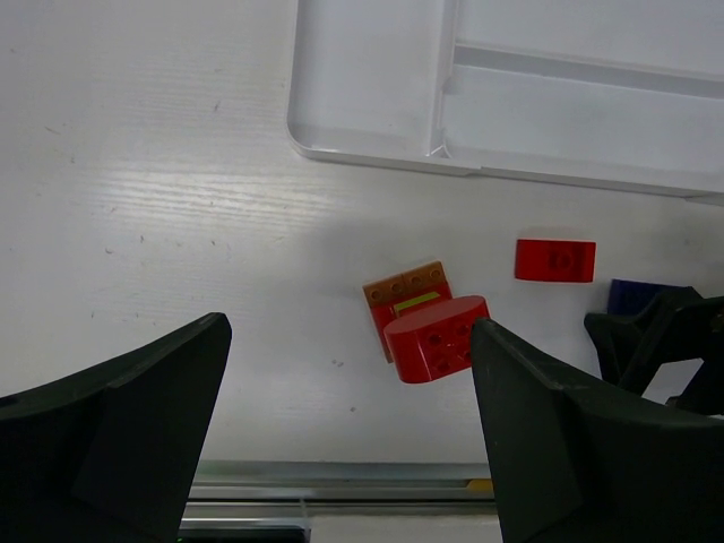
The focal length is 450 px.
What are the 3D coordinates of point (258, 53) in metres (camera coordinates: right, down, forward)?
(-0.075, -0.160, 0.319)

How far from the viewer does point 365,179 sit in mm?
337

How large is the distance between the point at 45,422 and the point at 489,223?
32.6 centimetres

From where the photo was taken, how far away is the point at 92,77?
310 mm

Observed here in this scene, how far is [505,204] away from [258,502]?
31.5 cm

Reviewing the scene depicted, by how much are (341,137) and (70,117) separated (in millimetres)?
192

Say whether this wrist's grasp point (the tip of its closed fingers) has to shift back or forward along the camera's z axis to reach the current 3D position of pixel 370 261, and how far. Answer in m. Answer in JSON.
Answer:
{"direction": "forward", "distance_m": 0.194}

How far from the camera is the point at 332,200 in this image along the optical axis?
33.6 cm

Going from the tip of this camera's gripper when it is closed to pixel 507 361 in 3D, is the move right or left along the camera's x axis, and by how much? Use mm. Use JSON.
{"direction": "right", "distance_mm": 42}

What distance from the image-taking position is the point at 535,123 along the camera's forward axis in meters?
0.340

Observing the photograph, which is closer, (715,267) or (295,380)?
(295,380)

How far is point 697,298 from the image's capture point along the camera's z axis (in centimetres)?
24.8

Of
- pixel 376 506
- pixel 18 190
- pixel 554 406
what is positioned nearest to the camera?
pixel 554 406

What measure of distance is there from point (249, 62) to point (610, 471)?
335 mm

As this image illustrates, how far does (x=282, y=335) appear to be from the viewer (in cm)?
34.4

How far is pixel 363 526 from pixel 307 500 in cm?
5.1

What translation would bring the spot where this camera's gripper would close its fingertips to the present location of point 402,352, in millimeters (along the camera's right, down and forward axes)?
(29, 27, 103)

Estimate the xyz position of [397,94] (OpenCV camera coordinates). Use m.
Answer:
(0.026, -0.135, 0.330)

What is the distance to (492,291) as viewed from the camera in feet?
1.167

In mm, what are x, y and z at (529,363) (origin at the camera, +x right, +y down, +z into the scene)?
(38, 20, 99)

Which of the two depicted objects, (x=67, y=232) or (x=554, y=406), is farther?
(x=67, y=232)

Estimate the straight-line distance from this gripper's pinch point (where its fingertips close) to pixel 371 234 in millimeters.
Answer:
198

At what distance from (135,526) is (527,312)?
32.6 centimetres

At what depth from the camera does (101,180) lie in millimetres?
318

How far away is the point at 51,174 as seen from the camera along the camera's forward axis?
1.032ft

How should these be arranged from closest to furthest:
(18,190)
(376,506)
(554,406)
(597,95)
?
(554,406)
(18,190)
(597,95)
(376,506)

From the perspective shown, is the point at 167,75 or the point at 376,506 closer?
the point at 167,75
